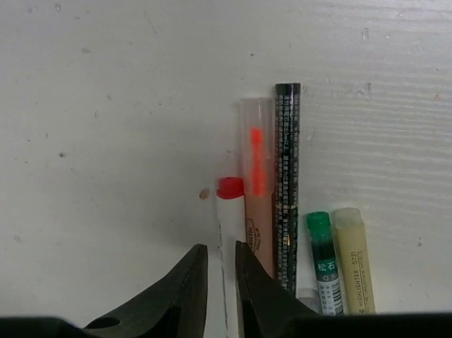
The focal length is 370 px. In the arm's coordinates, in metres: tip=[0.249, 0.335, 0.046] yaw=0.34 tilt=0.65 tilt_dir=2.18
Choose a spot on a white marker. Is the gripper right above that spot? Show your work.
White marker: pixel (221, 249)
Where the gripper would land: (227, 241)
Offset right in the picture ≈ -0.004 m
Offset up in the picture ≈ -0.005 m
Picture right, in the arm's axes = (cos(yaw), sin(yaw)) = (cos(0.34), sin(0.34)) = (0.943, 0.333)
Picture up, in the arm's axes = (-sin(yaw), cos(yaw)) = (-0.333, 0.943)
Move = offset right × picture right + offset up × picture up = -0.004 × (0.943, 0.333) + (-0.005) × (-0.333, 0.943) = (-0.002, -0.006) m
Target = tip + move = (0.249, 0.335) + (-0.002, -0.006) = (0.247, 0.329) m
Distance to move = √((-0.002)² + (-0.006)²) = 0.006 m
Lined up (within 0.02 m)? 0.006 < 0.02, so yes
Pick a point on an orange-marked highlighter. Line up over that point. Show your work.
Orange-marked highlighter: pixel (255, 163)
Where the gripper would land: (227, 241)
Offset right in the picture ≈ 0.012 m
Offset up in the picture ≈ 0.034 m
Picture right, in the arm's axes = (cos(yaw), sin(yaw)) = (cos(0.34), sin(0.34)) = (0.943, 0.333)
Picture up, in the arm's axes = (-sin(yaw), cos(yaw)) = (-0.333, 0.943)
Move = offset right × picture right + offset up × picture up = 0.012 × (0.943, 0.333) + 0.034 × (-0.333, 0.943) = (0.000, 0.036) m
Target = tip + move = (0.249, 0.335) + (0.000, 0.036) = (0.249, 0.371) m
Distance to move = √(0.000² + 0.036²) = 0.036 m
Lined up before the move (within 0.02 m)? 0.036 ≥ 0.02, so no
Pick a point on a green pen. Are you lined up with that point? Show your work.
Green pen: pixel (322, 257)
Where the gripper would land: (227, 241)
Offset right in the picture ≈ 0.039 m
Offset up in the picture ≈ -0.005 m
Picture right, in the arm's axes = (cos(yaw), sin(yaw)) = (cos(0.34), sin(0.34)) = (0.943, 0.333)
Picture up, in the arm's axes = (-sin(yaw), cos(yaw)) = (-0.333, 0.943)
Move = offset right × picture right + offset up × picture up = 0.039 × (0.943, 0.333) + (-0.005) × (-0.333, 0.943) = (0.038, 0.008) m
Target = tip + move = (0.249, 0.335) + (0.038, 0.008) = (0.287, 0.343) m
Distance to move = √(0.038² + 0.008²) = 0.039 m
Lined up (within 0.02 m)? 0.039 ≥ 0.02, so no
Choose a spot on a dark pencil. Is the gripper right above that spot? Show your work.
Dark pencil: pixel (287, 163)
Where the gripper would land: (227, 241)
Offset right in the picture ≈ 0.025 m
Offset up in the picture ≈ 0.035 m
Picture right, in the arm's axes = (cos(yaw), sin(yaw)) = (cos(0.34), sin(0.34)) = (0.943, 0.333)
Picture up, in the arm's axes = (-sin(yaw), cos(yaw)) = (-0.333, 0.943)
Move = offset right × picture right + offset up × picture up = 0.025 × (0.943, 0.333) + 0.035 × (-0.333, 0.943) = (0.012, 0.041) m
Target = tip + move = (0.249, 0.335) + (0.012, 0.041) = (0.261, 0.376) m
Distance to move = √(0.012² + 0.041²) = 0.043 m
Lined up (within 0.02 m)? 0.043 ≥ 0.02, so no
